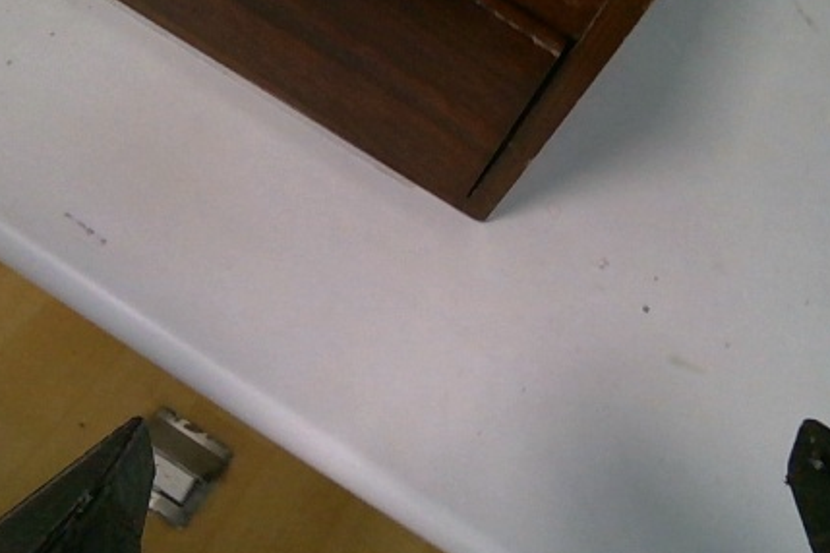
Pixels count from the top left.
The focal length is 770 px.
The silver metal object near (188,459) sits 101.5 cm from the camera.
